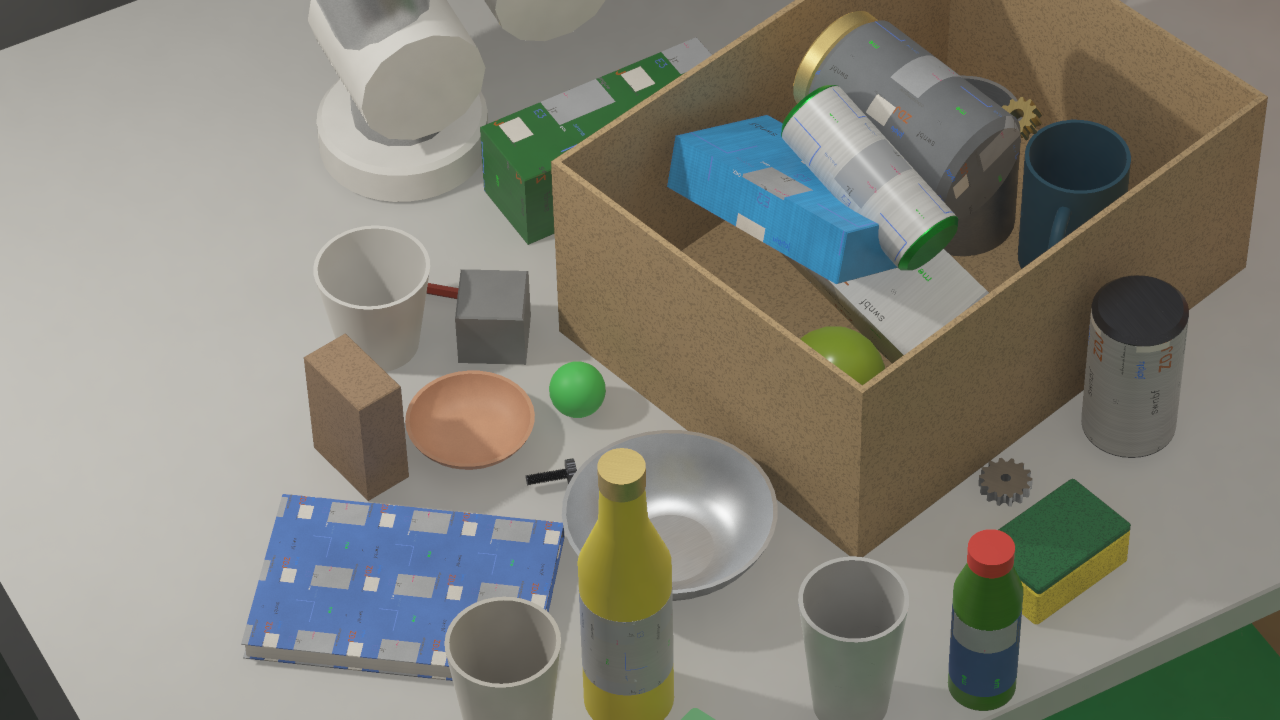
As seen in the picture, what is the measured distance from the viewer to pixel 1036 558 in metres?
2.740

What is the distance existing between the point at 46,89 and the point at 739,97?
557mm

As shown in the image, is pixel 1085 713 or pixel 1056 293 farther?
pixel 1085 713

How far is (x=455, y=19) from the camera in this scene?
2976mm

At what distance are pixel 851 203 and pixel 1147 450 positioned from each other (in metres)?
0.271

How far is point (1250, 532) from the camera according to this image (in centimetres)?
280.3

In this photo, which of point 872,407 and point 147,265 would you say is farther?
point 147,265

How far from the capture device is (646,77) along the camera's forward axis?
302.4cm

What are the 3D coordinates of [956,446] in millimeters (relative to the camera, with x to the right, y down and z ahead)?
(216, 59, 2803)

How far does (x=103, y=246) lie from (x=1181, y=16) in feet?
2.765

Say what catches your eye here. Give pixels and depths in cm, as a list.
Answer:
- can [869, 176]: 278.9 cm
- mug [1068, 182]: 297.2 cm

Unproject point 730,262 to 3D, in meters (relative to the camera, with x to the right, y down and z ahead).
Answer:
(0.066, -0.071, 2.982)

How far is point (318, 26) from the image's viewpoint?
9.849ft

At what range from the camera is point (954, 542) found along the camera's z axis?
9.191 ft

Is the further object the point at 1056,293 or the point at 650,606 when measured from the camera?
the point at 1056,293

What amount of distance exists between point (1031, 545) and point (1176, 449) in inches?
6.57

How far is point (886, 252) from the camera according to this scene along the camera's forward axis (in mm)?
2797

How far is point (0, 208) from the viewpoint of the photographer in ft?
9.966
